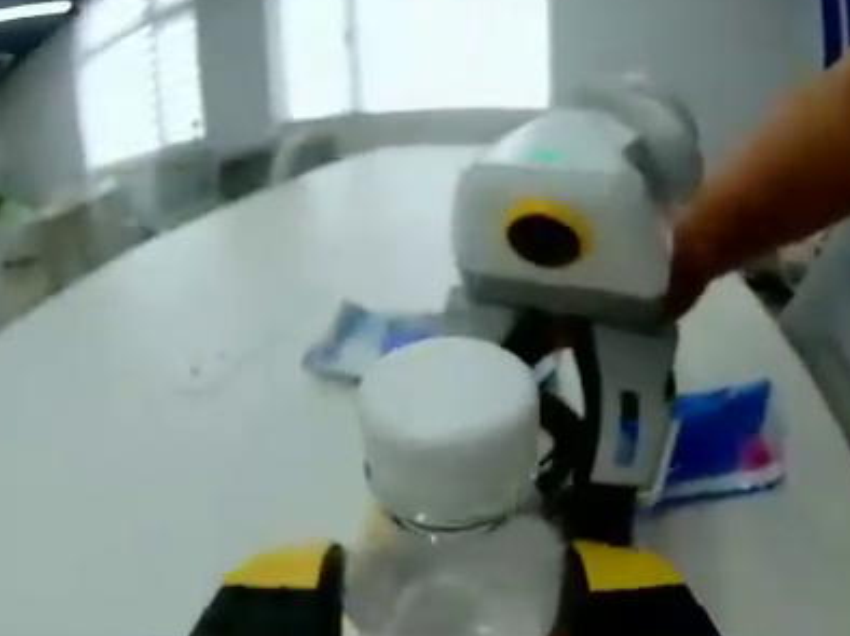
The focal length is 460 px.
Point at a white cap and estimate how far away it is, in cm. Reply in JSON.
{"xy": [445, 423], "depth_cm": 7.8}
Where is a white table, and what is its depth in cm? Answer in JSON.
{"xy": [87, 475], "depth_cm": 27.2}
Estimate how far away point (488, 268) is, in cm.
15.0
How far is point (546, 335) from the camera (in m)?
0.18
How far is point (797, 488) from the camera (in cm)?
24.7
